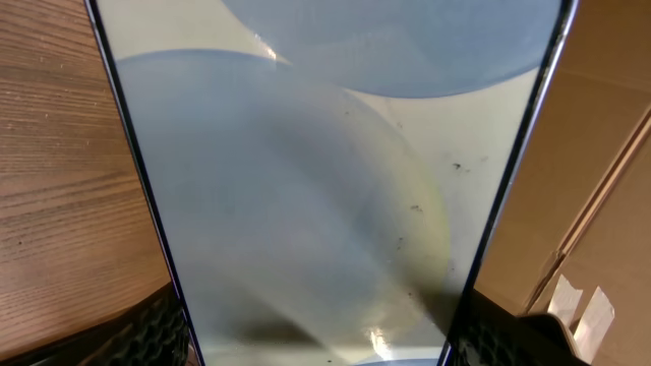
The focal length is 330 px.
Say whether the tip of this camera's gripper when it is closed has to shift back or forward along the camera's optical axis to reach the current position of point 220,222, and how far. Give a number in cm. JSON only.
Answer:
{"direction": "back", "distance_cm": 2.1}

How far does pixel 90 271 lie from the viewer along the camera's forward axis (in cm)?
36.0

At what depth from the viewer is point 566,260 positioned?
0.81 m

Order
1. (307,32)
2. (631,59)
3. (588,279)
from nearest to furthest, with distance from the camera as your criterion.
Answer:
(307,32)
(631,59)
(588,279)

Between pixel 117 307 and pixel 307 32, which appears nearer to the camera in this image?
pixel 307 32

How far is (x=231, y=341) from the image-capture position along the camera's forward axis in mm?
92

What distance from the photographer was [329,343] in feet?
0.30

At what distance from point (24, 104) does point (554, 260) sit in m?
1.02

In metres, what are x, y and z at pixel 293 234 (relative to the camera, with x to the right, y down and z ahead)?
(-0.008, 0.012, 0.077)

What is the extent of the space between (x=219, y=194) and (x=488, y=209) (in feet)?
0.20

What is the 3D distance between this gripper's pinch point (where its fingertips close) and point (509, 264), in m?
0.95

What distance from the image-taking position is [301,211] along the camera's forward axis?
74mm

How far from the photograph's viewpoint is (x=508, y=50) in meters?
0.06

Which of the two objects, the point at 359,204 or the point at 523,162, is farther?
the point at 523,162

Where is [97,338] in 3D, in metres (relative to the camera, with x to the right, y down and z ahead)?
(-0.043, 0.029, 0.061)

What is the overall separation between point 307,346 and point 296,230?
39mm

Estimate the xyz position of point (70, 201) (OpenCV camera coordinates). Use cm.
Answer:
(-24.6, 1.7, 31.4)

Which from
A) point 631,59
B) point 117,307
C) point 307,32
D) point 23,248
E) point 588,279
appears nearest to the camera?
point 307,32

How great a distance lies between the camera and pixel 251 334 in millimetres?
91

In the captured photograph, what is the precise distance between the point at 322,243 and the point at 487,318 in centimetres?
4.2

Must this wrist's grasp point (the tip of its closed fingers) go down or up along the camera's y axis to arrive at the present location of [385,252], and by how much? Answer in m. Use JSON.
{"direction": "up", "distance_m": 0.017}

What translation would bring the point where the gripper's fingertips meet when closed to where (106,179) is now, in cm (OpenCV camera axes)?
(-22.2, -3.8, 23.7)

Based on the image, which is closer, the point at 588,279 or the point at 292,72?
the point at 292,72

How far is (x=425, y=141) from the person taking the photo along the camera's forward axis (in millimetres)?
68

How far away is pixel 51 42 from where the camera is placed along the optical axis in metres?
0.25

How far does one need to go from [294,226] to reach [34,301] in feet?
1.30

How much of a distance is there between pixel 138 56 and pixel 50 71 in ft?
0.93
